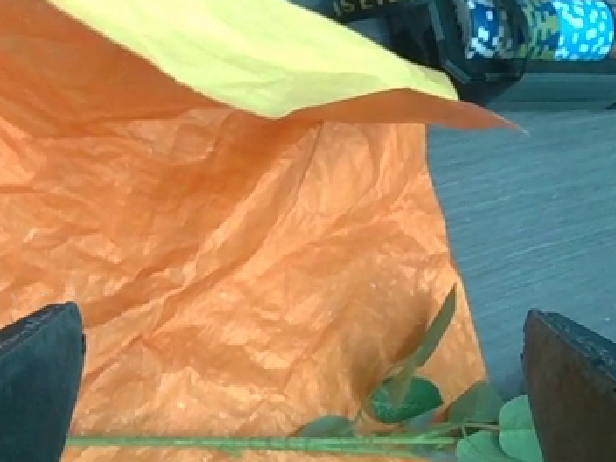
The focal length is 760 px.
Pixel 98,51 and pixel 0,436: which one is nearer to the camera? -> Pixel 0,436
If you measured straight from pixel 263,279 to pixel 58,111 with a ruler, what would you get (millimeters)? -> About 133 millimeters
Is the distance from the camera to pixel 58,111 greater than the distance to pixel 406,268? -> No
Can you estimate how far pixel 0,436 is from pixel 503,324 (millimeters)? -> About 379 millimeters
